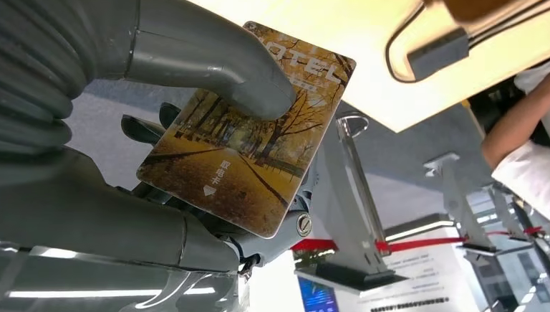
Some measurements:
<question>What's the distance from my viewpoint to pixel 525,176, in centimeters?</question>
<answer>73.9</answer>
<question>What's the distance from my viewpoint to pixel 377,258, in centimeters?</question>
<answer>135.3</answer>
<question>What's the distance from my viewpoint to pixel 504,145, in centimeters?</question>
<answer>77.8</answer>
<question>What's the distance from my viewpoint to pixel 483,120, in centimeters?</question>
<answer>85.0</answer>
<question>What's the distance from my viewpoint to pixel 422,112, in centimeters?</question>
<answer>56.3</answer>
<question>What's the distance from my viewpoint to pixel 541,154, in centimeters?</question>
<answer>72.7</answer>
